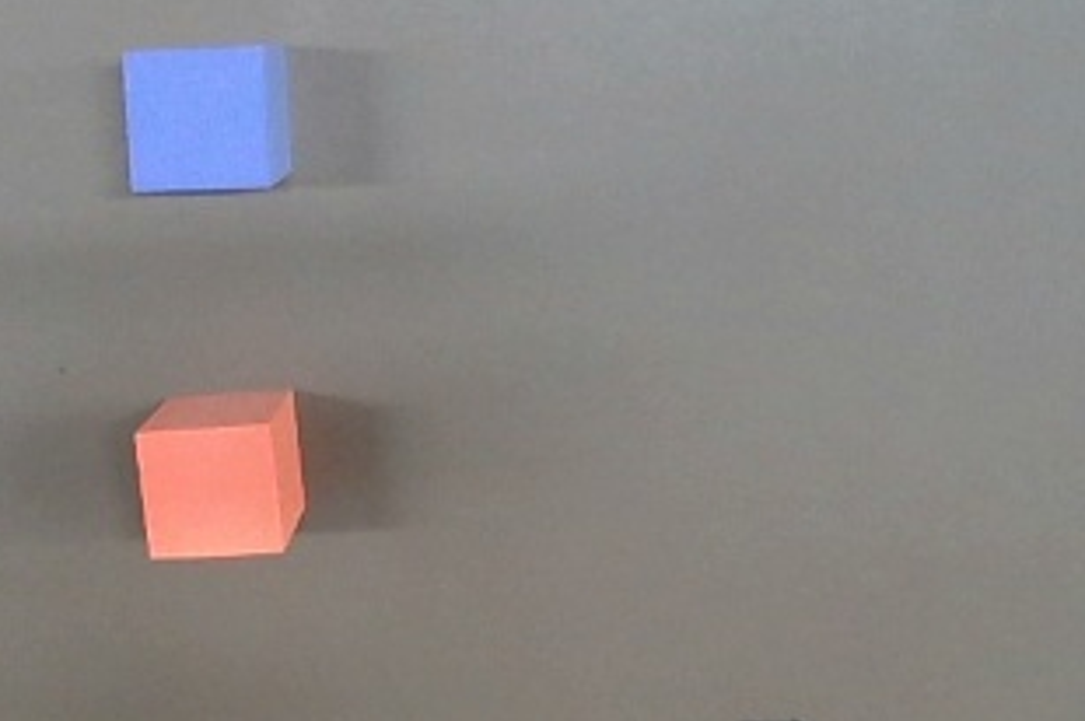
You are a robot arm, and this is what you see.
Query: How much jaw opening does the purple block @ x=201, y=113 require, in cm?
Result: Around 7 cm, I'd say.
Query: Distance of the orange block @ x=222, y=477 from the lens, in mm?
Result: About 607 mm.
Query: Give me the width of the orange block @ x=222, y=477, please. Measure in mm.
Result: Close to 74 mm.
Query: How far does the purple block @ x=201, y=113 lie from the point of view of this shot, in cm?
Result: Close to 57 cm.
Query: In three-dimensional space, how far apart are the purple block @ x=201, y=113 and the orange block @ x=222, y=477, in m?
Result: ~0.16 m
